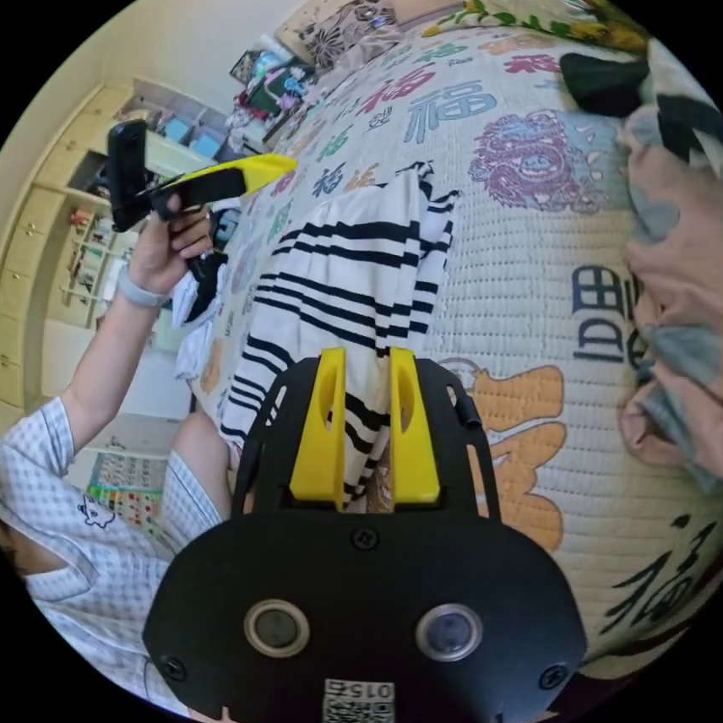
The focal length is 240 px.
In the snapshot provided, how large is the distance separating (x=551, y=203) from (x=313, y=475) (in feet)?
0.70

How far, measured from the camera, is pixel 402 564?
0.131 feet

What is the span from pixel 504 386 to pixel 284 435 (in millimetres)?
123

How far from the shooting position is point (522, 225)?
12.6 cm

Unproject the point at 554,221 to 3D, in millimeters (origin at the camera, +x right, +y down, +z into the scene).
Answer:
(131, -95, 111)

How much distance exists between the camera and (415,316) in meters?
0.17

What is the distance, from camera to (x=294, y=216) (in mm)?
368

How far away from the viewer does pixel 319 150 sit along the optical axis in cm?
38.8

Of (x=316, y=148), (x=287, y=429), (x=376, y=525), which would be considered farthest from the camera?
(x=316, y=148)

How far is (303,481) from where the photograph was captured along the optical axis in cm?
6.3

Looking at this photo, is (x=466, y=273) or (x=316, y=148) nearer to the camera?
(x=466, y=273)

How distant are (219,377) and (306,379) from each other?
0.51 m

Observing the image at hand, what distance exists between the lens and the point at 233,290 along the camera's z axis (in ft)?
1.79

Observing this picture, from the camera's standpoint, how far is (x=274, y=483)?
0.06m

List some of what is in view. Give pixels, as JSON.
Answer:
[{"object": "checked shirt", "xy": [73, 519]}]

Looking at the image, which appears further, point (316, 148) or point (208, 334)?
point (208, 334)

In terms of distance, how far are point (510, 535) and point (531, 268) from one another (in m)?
0.15

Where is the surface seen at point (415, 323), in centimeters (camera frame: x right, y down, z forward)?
(3.9, -2.8, 16.7)
